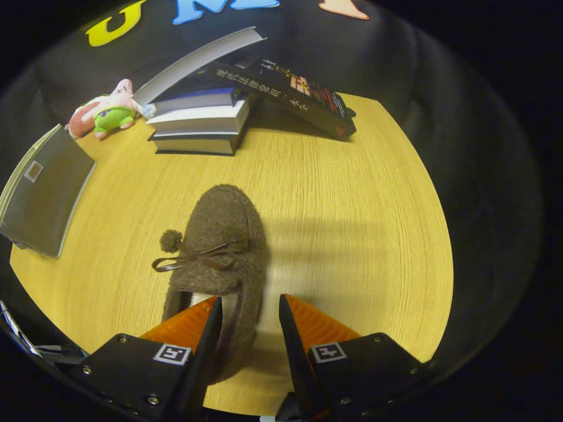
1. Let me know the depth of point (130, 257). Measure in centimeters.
20.1 centimetres.
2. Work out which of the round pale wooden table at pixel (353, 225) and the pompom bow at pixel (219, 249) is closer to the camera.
The pompom bow.
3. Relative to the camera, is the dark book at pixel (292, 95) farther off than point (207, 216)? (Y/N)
Y.
